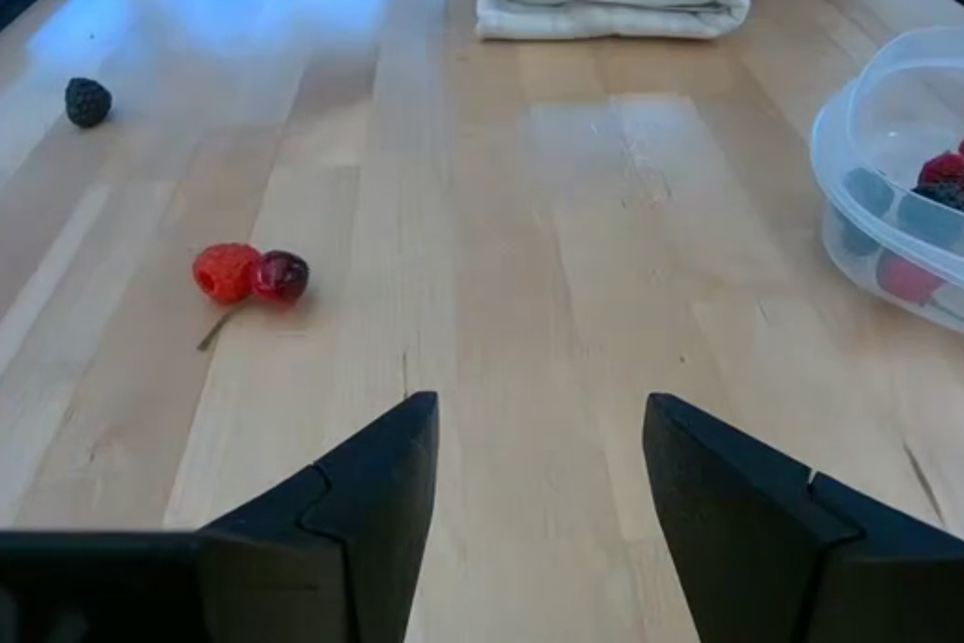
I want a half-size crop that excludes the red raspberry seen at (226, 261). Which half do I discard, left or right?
left
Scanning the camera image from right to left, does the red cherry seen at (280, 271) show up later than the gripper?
yes
